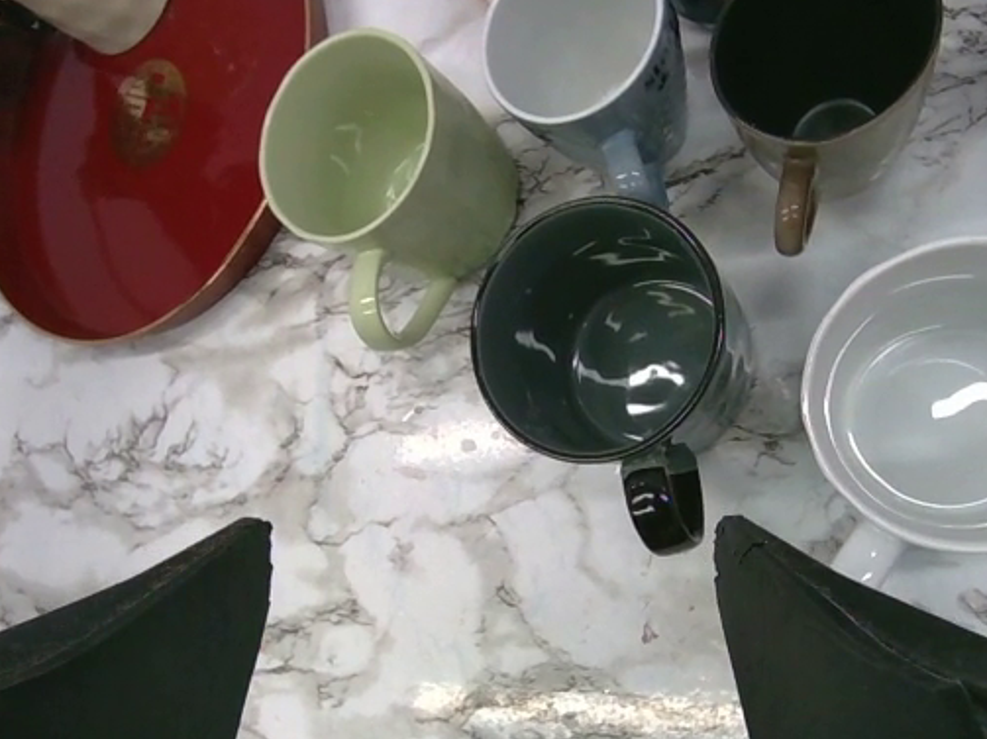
Were this image turned on its side clockwise, would the green mug at x=383, y=167 be shown below or above the task mug at x=972, y=398?
Answer:
above
In a horizontally flipped copy of this photo, which side of the task mug at x=972, y=398 would the green mug at x=383, y=167 be on: right or left?
Answer:
right
